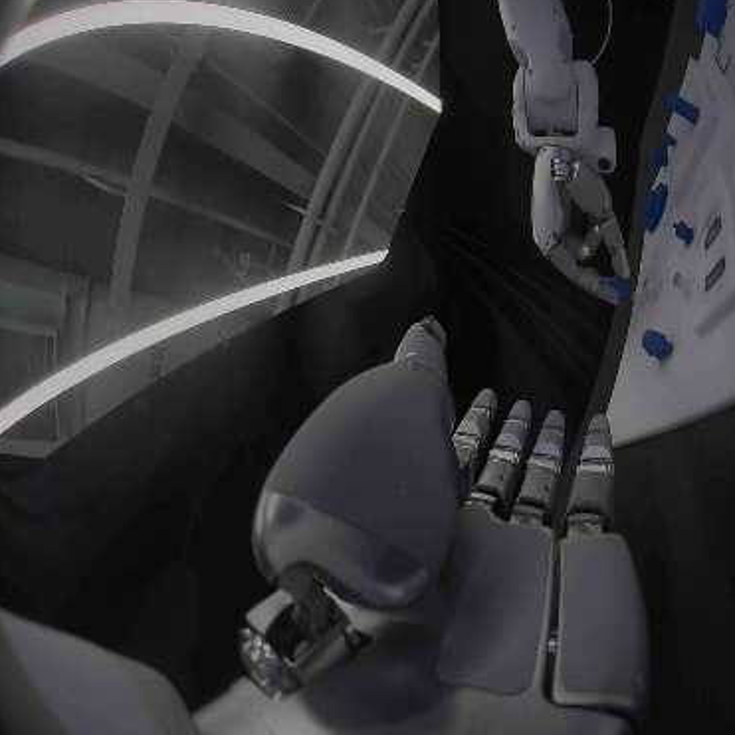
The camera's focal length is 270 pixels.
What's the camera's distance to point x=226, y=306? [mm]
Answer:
1525 millimetres
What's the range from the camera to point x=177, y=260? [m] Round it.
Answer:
2.08 metres
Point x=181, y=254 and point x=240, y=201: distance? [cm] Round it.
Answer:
66 centimetres
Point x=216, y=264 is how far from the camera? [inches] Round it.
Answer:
95 inches
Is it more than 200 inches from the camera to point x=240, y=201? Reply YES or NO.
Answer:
NO
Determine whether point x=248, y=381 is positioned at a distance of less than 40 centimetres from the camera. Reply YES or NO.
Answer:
NO
